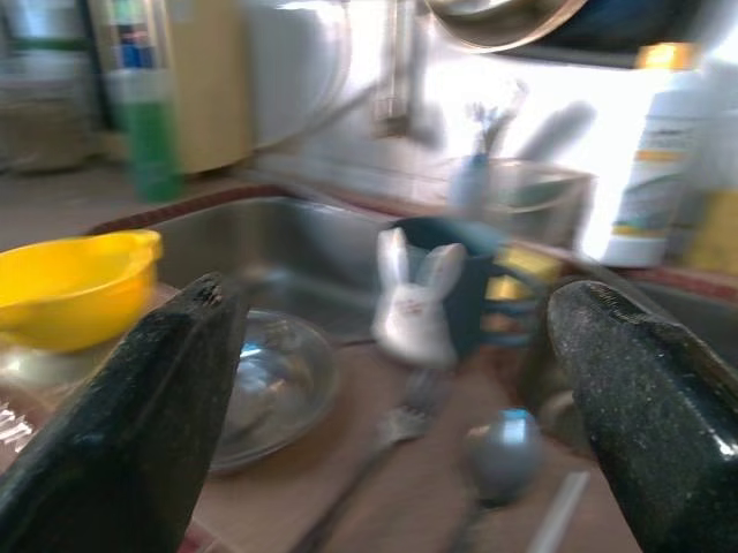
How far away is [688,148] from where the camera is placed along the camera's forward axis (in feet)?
1.538

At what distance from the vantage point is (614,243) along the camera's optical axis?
515 millimetres

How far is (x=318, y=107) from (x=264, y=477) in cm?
64.9

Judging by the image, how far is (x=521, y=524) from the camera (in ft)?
0.746

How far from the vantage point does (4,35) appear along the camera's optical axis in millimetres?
782

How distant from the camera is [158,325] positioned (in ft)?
0.231

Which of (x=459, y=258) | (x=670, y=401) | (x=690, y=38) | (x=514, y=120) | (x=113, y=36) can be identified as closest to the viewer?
(x=670, y=401)

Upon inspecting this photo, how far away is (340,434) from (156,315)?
22.2cm

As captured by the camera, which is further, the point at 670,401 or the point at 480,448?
the point at 480,448

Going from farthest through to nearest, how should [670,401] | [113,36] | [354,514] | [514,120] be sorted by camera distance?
[113,36]
[514,120]
[354,514]
[670,401]

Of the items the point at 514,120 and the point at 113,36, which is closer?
the point at 514,120

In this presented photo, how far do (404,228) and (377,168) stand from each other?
42.9cm

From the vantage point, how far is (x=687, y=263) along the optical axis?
540 mm

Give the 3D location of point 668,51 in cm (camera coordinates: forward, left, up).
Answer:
(45.7, -29.5, 22.0)

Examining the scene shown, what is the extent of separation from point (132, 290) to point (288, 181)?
1.655 feet

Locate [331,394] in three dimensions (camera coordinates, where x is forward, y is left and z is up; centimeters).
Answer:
(27.0, 2.3, -7.1)

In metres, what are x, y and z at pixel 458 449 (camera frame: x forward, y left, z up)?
(0.271, -0.051, -0.103)

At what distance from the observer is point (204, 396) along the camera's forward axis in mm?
74

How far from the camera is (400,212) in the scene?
668mm

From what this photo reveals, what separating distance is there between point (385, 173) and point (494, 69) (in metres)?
0.223

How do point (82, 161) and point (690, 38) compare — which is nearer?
point (690, 38)

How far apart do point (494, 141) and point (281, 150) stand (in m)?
0.410

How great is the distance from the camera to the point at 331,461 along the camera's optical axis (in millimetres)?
258
